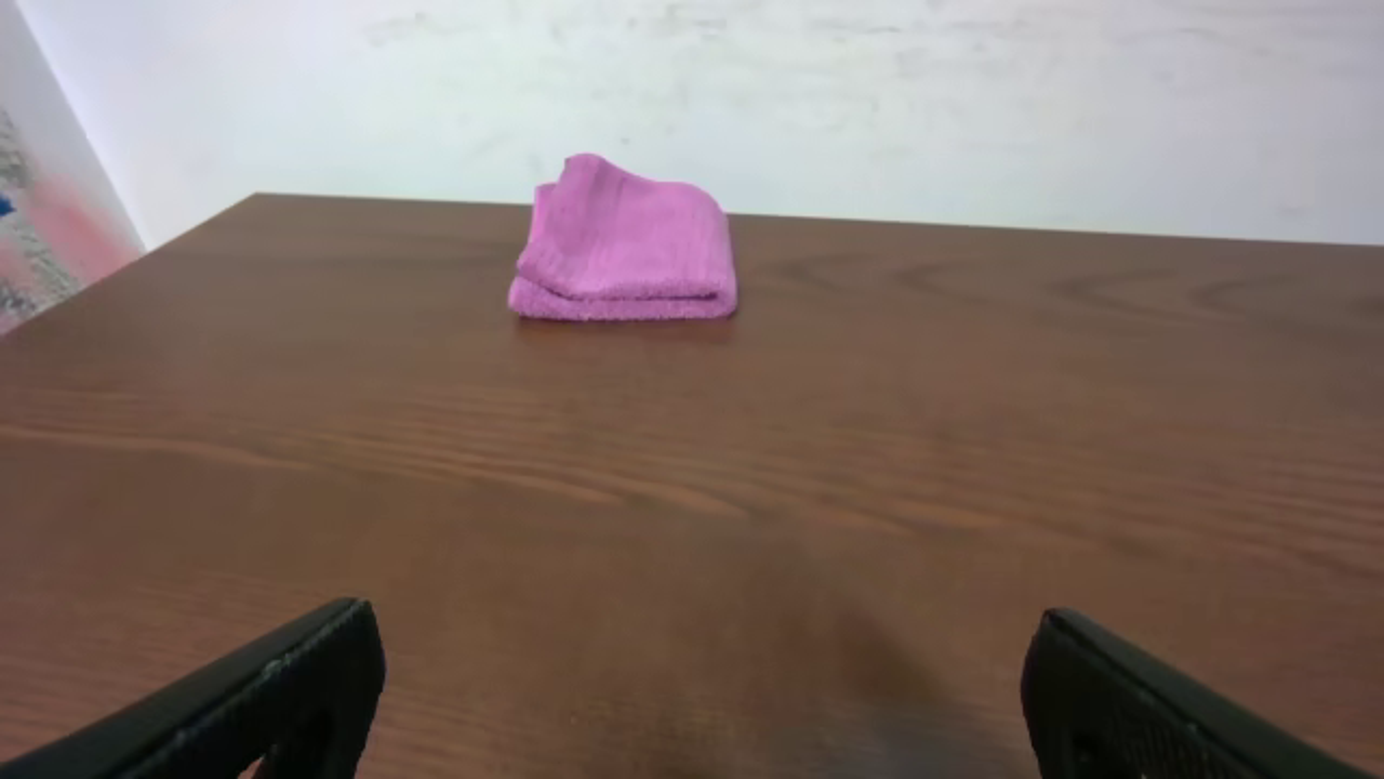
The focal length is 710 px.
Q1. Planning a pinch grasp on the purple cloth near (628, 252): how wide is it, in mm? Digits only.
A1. 135

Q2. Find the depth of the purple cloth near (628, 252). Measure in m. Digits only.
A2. 0.484

